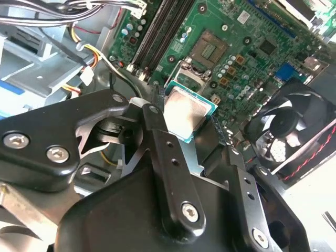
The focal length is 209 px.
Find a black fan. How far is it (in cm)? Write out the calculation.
Position in the image: (286, 131)
Opposite edges: (256, 153), (316, 93)
Size in pixels = sqrt((316 - 256)^2 + (153 - 93)^2) = 85 px
Real size: about 9.2 cm
Distance from the camera = focal length * real size / size in pixels = 209 * 9.2 / 85 = 22.6 cm
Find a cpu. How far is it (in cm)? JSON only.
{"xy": [183, 112], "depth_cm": 14.9}
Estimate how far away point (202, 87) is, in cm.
31.0
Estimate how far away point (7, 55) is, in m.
0.192
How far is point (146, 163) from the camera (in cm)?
8.9
